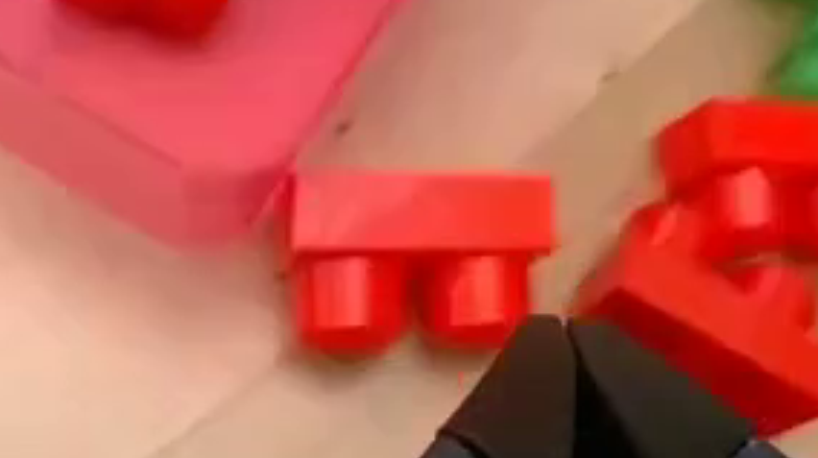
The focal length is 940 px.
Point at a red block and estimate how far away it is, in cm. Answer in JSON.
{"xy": [787, 168], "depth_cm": 25.3}
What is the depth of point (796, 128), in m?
0.257
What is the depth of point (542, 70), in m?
0.276
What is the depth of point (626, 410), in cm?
7.9
